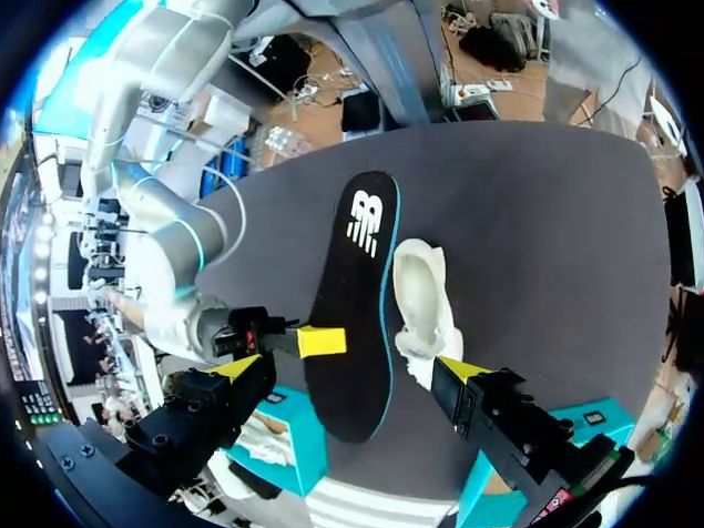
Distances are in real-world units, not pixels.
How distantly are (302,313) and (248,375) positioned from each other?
1.583 ft

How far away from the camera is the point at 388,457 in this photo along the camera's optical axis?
1.441 feet

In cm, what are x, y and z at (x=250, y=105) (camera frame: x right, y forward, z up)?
(-86.7, 153.7, 136.3)

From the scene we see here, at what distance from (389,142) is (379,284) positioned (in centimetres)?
42.8

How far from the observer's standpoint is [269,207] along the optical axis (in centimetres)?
62.3

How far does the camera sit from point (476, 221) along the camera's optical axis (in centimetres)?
40.4

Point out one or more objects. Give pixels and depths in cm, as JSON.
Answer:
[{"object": "shoe", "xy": [425, 308], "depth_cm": 37.7}, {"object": "insole", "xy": [357, 298], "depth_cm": 19.2}]

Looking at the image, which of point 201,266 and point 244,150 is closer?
point 201,266

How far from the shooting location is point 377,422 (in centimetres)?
17.2

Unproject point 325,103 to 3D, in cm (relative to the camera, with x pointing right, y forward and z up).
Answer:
(-20.6, 153.0, 126.5)

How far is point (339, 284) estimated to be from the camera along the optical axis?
0.201 meters

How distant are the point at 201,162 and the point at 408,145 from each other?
284.7cm

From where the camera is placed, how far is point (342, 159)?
0.535 meters

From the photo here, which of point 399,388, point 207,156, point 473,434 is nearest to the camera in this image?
point 473,434

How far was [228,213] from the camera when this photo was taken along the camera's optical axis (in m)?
0.709

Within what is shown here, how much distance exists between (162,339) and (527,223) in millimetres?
650

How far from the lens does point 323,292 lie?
20.8 cm

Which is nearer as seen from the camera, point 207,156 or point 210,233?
point 210,233
